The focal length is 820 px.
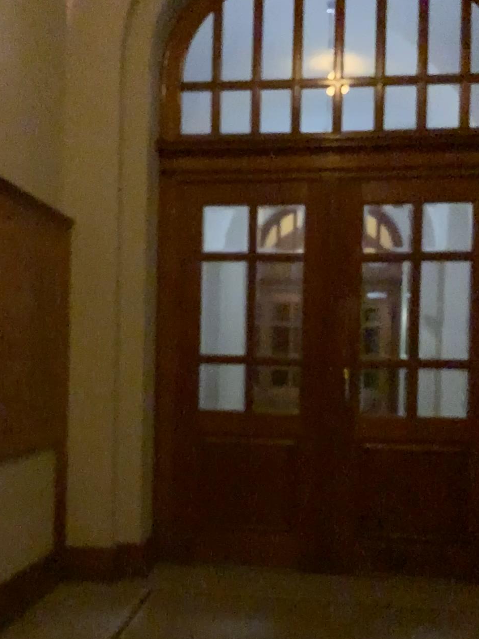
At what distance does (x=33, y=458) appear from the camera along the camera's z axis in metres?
4.57

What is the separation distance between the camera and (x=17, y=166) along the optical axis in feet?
14.4

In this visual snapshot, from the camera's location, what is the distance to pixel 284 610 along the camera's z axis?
437 centimetres

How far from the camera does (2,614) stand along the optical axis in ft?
13.2

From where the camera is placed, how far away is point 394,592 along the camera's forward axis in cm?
481

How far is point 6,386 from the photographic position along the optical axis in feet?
13.5
